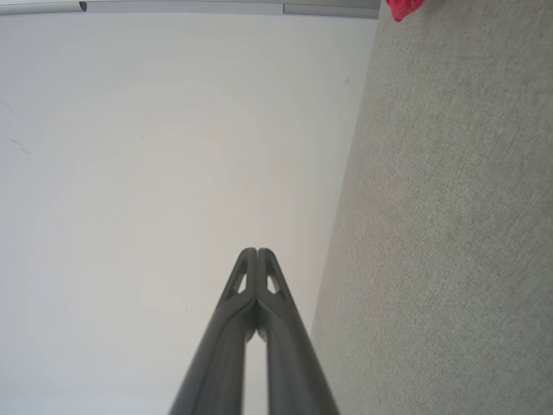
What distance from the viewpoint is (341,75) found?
525 millimetres

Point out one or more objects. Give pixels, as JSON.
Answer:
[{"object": "garment", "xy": [404, 8]}]

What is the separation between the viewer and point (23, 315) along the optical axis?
0.59 metres

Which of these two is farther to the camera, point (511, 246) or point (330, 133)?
point (330, 133)

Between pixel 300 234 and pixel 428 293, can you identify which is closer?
pixel 428 293

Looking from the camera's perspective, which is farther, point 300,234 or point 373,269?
point 300,234

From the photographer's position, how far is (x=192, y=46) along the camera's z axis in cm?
47.8

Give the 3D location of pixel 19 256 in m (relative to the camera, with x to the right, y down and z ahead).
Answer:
(-0.548, 0.105, 0.550)

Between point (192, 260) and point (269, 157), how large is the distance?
0.915 ft

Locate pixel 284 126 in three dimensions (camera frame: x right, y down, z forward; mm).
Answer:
(14, -154, 541)

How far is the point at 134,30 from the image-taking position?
0.45 meters

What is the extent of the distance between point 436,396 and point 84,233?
24.65 inches

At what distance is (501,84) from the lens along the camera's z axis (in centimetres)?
14.9

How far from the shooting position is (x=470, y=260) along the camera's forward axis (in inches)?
6.59

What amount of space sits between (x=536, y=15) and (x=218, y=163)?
48.0 centimetres

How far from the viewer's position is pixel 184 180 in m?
0.55

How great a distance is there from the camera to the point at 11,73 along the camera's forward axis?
44.5cm

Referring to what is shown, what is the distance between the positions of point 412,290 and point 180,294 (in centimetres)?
53.7
